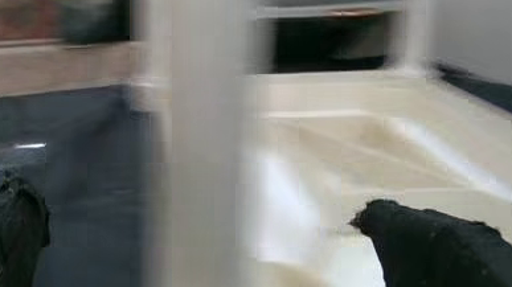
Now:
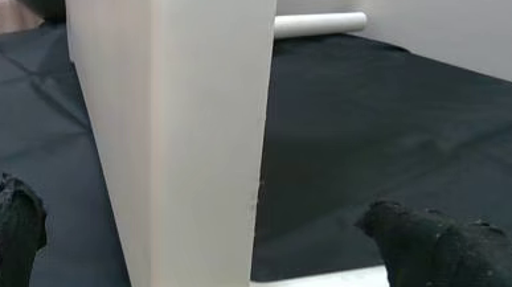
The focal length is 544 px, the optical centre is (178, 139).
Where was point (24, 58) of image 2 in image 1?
hidden
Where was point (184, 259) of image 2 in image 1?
hidden
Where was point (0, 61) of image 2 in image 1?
hidden
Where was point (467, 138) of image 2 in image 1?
out of view
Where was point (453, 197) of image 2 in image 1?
out of view
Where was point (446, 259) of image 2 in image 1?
on the gripper
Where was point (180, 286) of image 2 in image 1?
out of view
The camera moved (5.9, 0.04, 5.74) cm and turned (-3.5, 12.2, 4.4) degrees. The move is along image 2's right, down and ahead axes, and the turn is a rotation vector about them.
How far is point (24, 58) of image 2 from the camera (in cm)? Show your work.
Same point in image 1: hidden, so can't triangulate
Estimated depth ≈ 62.2 cm
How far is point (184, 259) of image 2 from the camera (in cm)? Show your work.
Same point in image 1: hidden, so can't triangulate
Estimated depth ≈ 15.7 cm
